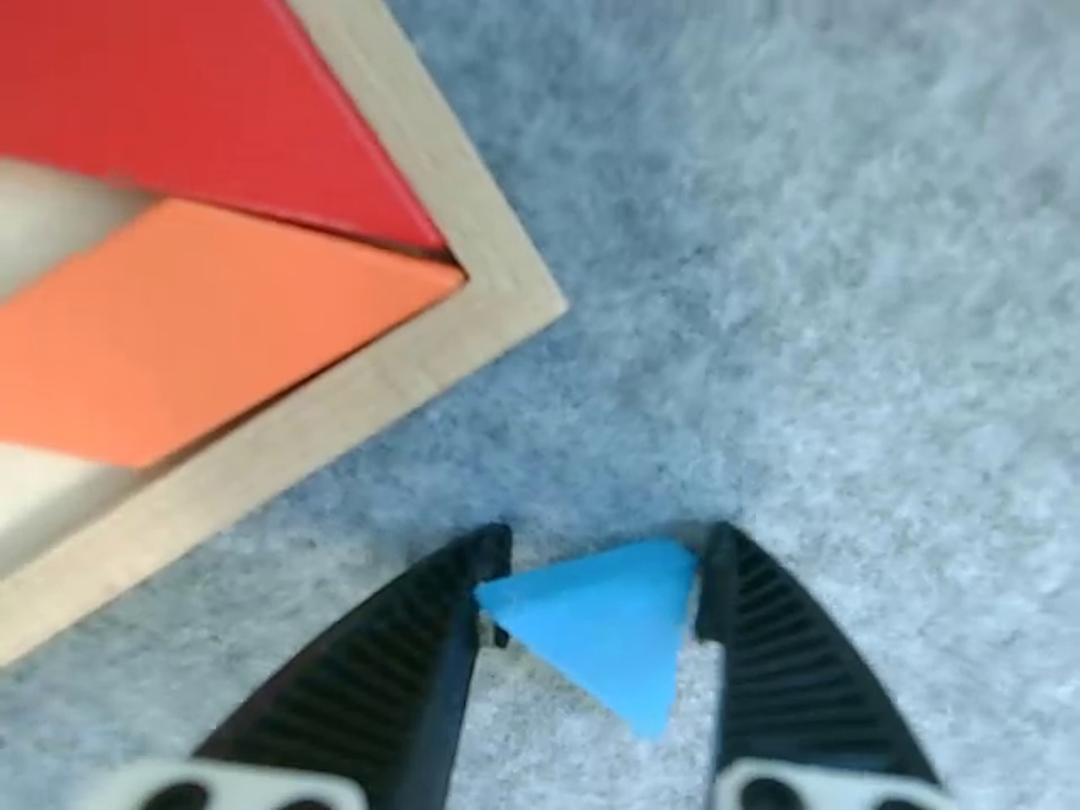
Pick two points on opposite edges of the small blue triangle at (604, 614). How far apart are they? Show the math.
True size ~ 2.7 cm
Edge pixels: (560, 671), (667, 536)
Size in the image = sqrt((667 - 560)**2 + (671 - 536)**2) = 172 px
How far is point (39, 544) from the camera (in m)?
0.11
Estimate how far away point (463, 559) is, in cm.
10.9
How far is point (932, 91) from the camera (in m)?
0.10
